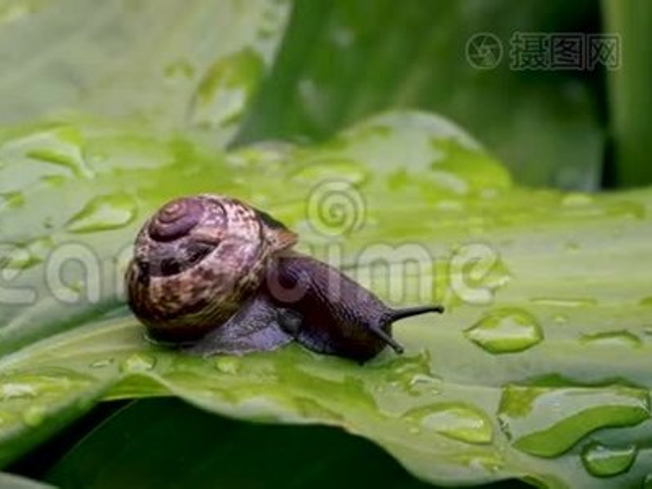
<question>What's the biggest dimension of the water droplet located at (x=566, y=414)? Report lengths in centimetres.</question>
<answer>1.8</answer>
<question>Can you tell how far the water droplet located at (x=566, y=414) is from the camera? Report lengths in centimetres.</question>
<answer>24.7</answer>
